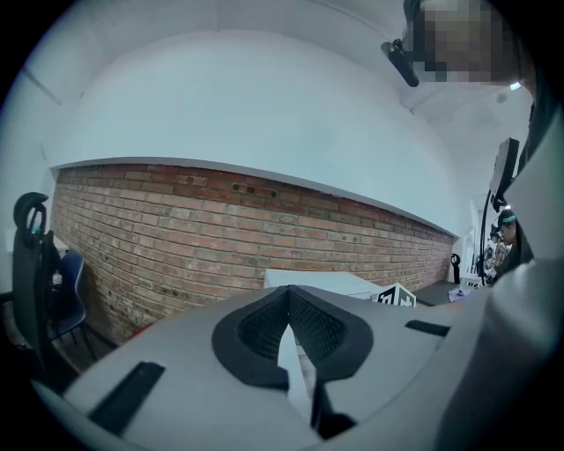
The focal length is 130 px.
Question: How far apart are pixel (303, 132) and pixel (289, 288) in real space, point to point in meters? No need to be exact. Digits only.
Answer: 0.71

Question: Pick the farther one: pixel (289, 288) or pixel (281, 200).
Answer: pixel (281, 200)

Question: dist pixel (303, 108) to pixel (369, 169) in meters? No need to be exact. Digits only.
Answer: 0.51

